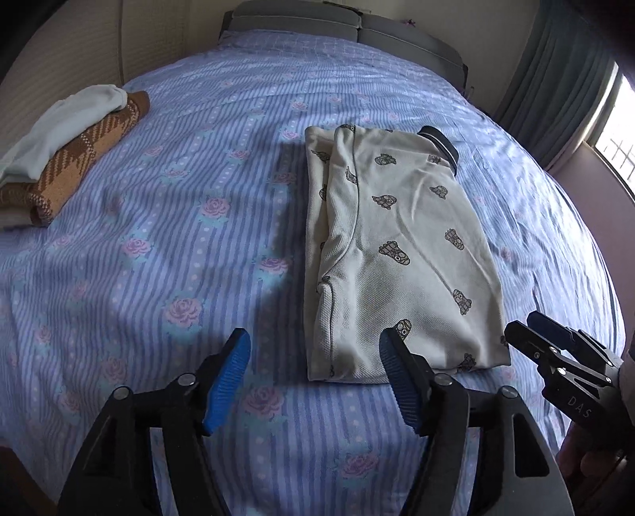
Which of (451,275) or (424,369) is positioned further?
(451,275)

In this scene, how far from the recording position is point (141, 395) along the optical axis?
61 mm

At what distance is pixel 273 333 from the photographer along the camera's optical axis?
0.136 metres

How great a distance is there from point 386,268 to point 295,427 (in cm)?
11.2

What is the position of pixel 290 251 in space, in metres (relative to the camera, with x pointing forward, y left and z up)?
(0.167, 0.016, 0.012)

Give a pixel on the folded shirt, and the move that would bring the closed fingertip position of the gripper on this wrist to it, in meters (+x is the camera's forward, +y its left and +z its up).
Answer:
(401, 254), offset (0.034, -0.062, 0.046)

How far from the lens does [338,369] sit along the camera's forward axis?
11.9cm

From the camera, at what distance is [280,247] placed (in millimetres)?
167

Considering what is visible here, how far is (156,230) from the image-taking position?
6.09 inches

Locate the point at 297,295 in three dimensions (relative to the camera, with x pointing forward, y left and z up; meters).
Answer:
(0.151, 0.010, -0.016)

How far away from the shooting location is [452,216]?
0.647 feet

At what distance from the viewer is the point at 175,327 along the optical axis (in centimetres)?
12.5

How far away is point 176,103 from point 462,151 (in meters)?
0.484

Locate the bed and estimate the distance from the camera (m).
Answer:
(159, 222), 0.159 m

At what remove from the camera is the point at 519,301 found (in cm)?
19.5

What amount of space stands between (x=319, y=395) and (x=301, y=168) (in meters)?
0.191

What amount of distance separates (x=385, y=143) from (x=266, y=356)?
0.732 ft

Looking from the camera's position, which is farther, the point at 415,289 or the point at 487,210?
the point at 487,210

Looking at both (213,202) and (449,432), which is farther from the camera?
(213,202)
